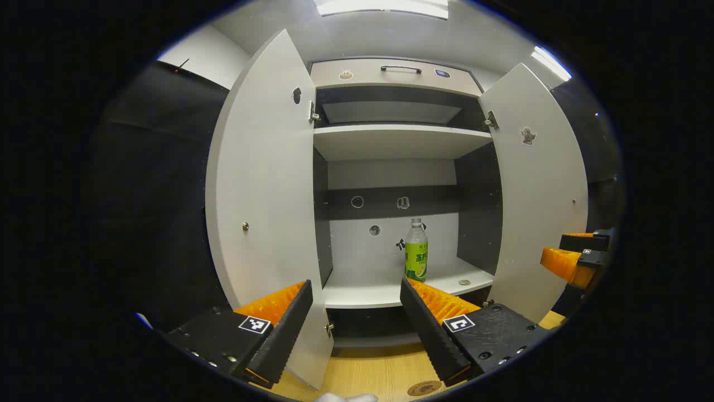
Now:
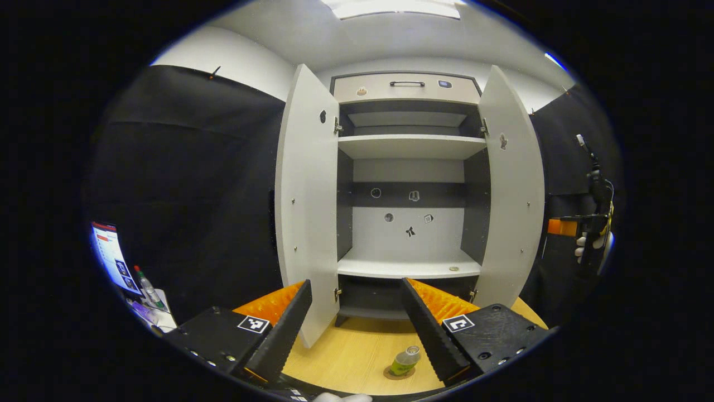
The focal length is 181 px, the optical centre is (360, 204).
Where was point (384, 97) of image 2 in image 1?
[374, 81]
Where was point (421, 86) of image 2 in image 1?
[417, 73]
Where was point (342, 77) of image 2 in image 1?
[322, 61]
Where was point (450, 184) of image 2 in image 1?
[442, 187]
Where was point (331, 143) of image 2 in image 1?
[305, 134]
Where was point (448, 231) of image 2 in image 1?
[444, 240]
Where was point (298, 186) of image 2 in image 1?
[258, 201]
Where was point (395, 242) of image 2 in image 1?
[384, 259]
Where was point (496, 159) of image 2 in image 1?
[506, 153]
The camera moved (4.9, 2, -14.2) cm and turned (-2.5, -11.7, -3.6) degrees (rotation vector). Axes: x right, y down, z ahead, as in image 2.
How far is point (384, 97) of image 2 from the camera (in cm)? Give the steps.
Same point in image 1: (374, 81)
Lens distortion: too large to triangulate
Depth ≈ 45.1 cm
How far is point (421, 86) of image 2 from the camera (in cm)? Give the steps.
Same point in image 1: (417, 73)
Lens distortion: too large to triangulate
Depth ≈ 42.1 cm
